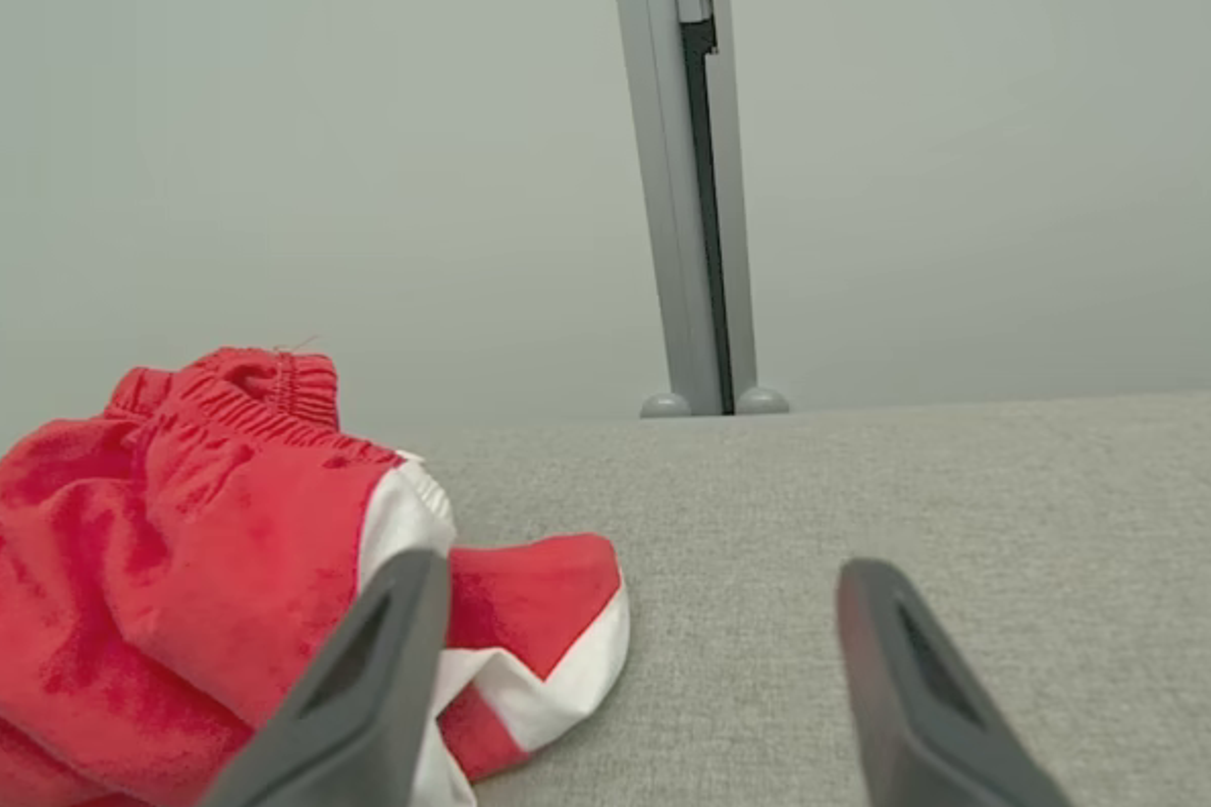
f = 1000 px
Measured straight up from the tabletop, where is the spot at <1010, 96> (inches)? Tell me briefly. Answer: Relative to the tabletop, the height of the spot at <1010, 96> is 2.3 inches.
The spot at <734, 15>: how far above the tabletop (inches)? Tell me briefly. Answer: Measured up from the tabletop, the spot at <734, 15> is at 4.6 inches.
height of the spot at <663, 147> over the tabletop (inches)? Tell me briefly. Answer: The spot at <663, 147> is 1.8 inches above the tabletop.
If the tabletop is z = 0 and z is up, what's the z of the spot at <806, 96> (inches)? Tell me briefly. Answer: Relative to the tabletop, the height of the spot at <806, 96> is 2.7 inches.
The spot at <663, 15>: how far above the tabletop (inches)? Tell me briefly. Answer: Relative to the tabletop, the height of the spot at <663, 15> is 4.8 inches.
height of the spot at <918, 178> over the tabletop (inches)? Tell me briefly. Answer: Measured up from the tabletop, the spot at <918, 178> is at 0.6 inches.
